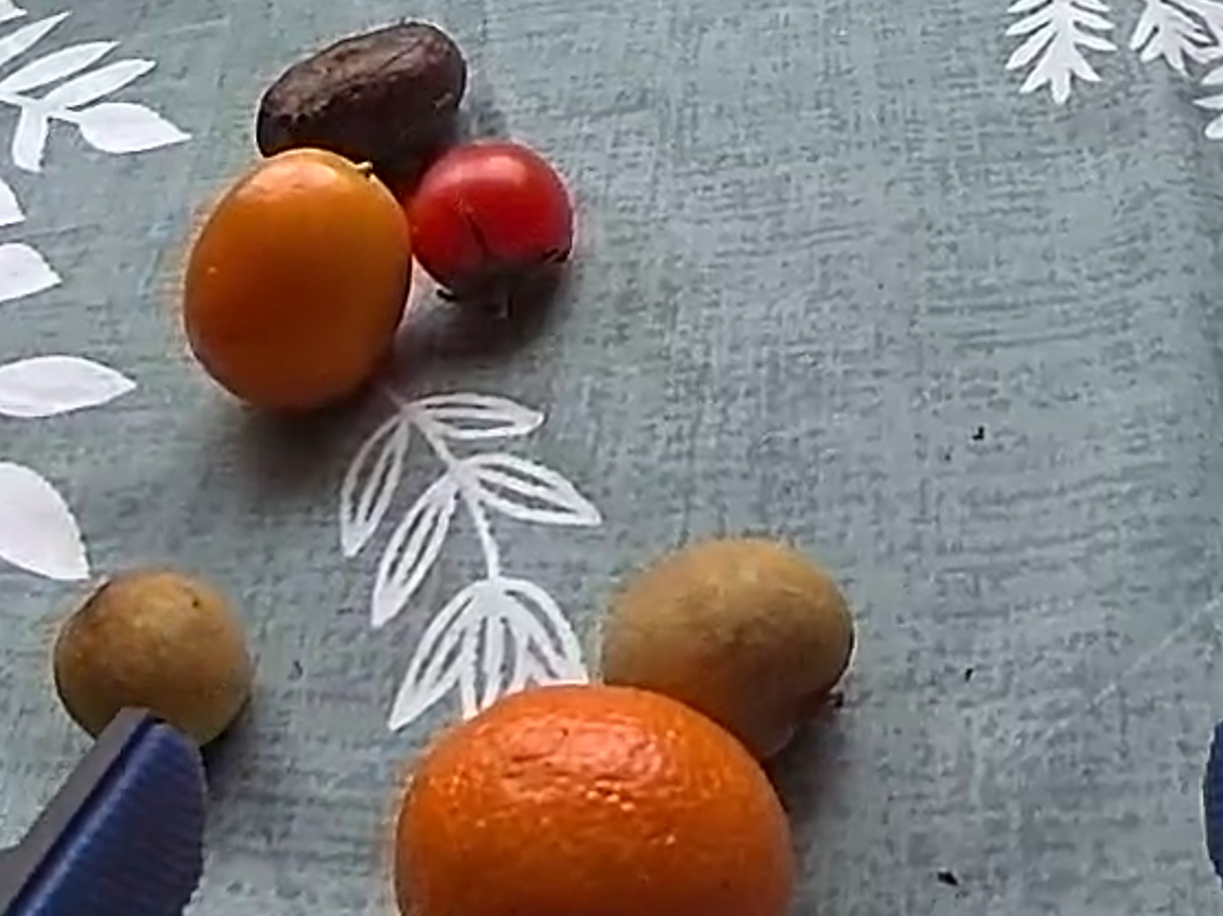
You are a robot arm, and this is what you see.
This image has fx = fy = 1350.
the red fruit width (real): 2.6 cm
